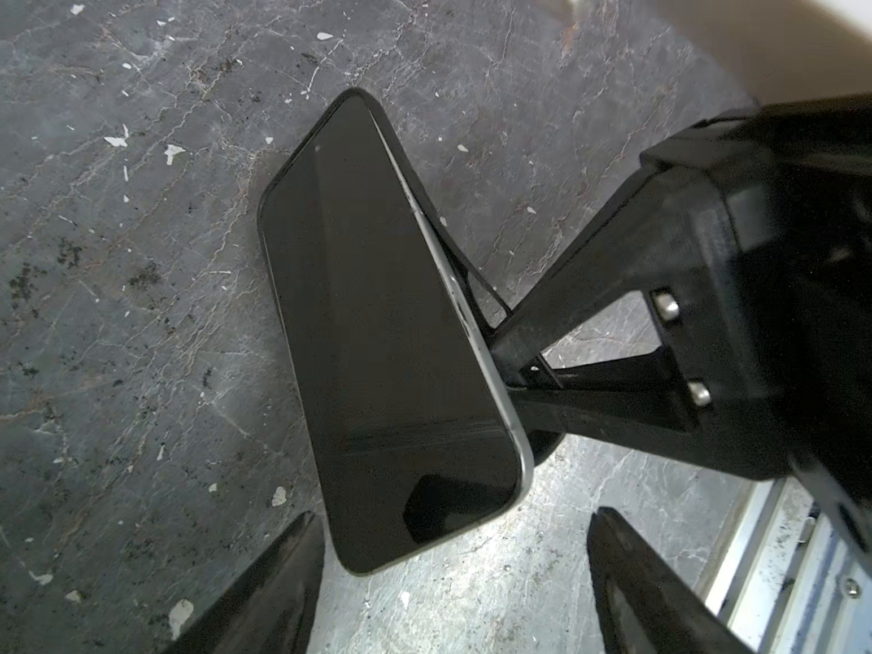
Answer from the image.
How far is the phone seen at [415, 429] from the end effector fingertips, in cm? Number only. 2.8
